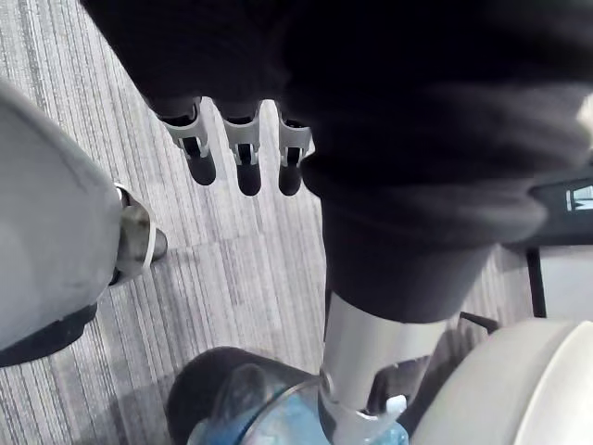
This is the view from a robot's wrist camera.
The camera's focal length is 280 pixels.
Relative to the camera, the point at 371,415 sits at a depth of 0.089 metres.
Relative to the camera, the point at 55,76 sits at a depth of 0.381 metres.
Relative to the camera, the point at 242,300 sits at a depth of 0.505 metres.
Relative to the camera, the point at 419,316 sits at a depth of 0.066 metres.
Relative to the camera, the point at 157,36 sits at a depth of 0.064 metres.
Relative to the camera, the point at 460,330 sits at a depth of 0.840 metres.
